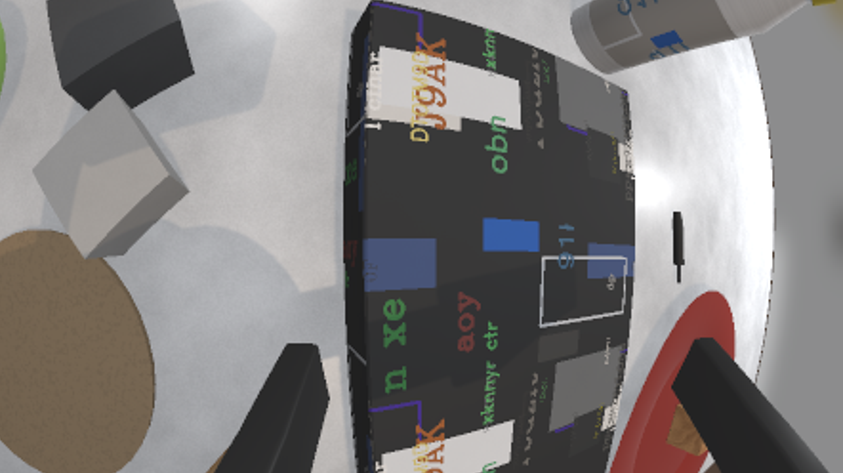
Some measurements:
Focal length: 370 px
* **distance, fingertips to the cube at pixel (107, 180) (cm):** 11.9
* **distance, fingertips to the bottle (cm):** 17.9
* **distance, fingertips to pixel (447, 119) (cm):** 8.1
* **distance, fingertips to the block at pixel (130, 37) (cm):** 13.8
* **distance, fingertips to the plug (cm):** 20.8
